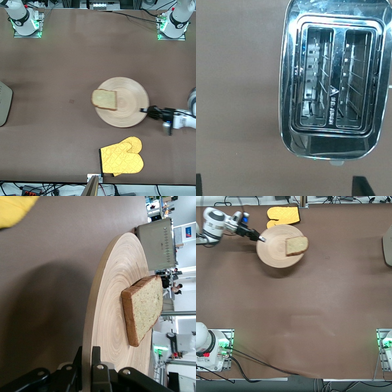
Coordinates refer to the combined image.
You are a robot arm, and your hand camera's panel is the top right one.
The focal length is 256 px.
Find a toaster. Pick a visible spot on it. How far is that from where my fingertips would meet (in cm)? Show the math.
Where the fingertips would meet: pixel (279, 181), depth ≈ 16.4 cm
Toaster: pixel (335, 72), depth ≈ 36.0 cm
Ahead = object depth − fingertip depth = 36.0 − 16.4 = 19.6 cm
Right of the fingertips ≈ 6.6 cm
Down from the fingertips ≈ -8.3 cm
Distance = √(ahead² + right² + down²) = √(19.6² + 6.6² + (-8.3)²) = 22.3 cm
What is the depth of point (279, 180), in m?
0.584
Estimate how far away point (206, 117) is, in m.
0.560
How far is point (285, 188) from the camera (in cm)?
58.8
